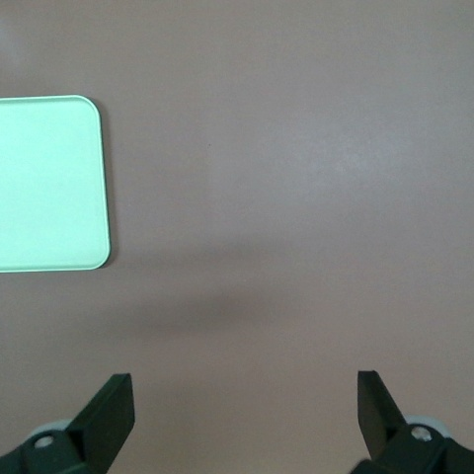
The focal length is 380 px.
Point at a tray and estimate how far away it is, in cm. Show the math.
Pixel: (30, 212)
Edges: (26, 98), (31, 270)
Size in the image = √((31 − 26)² + (270 − 98)²) = 172 px
Real size ≈ 26.7 cm
Distance = focal length × real size ÷ size in the image = 380 × 26.7 ÷ 172 = 59.0 cm
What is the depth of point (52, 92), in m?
0.58
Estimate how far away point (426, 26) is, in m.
0.56
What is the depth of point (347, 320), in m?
0.60
